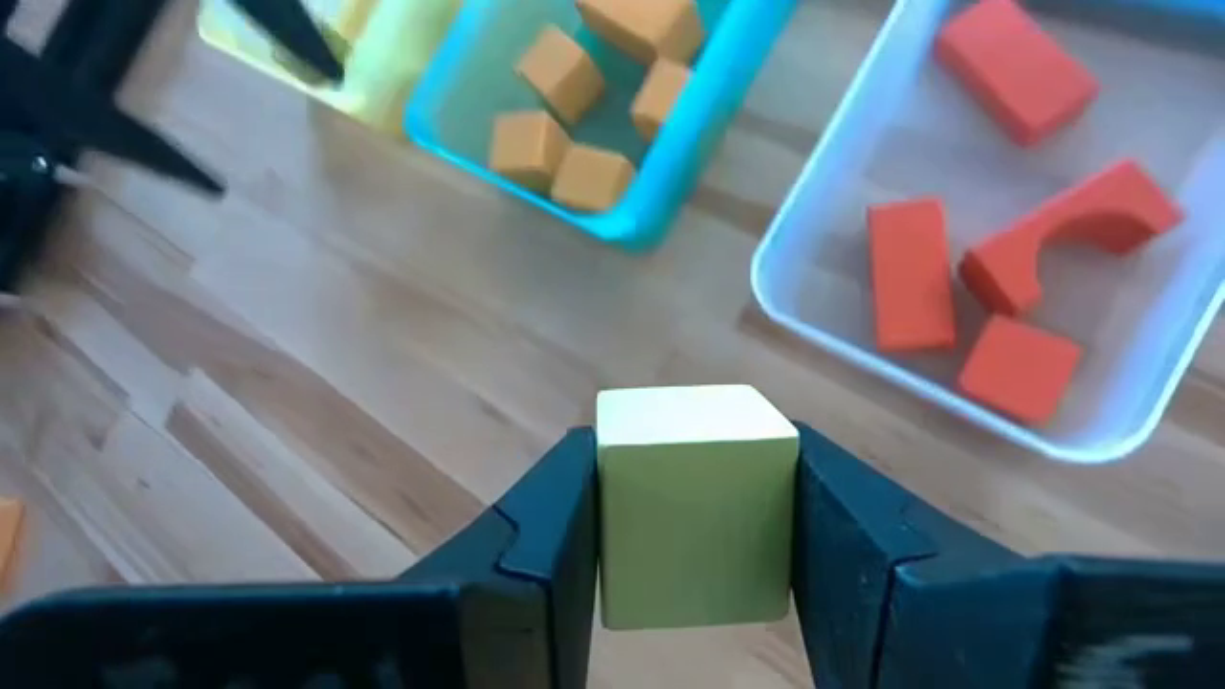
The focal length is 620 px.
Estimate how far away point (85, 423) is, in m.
0.425
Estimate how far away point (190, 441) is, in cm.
38.9
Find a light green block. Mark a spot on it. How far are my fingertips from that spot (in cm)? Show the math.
Where the fingertips would meet: at (683, 452), depth ≈ 10.9 cm
Light green block: at (697, 502), depth ≈ 8.9 cm
Forward = object depth − fingertip depth = 8.9 − 10.9 = -2.0 cm
Right of the fingertips ≈ 0.0 cm
Down from the fingertips ≈ 0.4 cm
Distance = √(forward² + right² + down²) = √((-2.0)² + 0.0² + 0.4²) = 2.0 cm
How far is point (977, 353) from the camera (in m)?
0.230
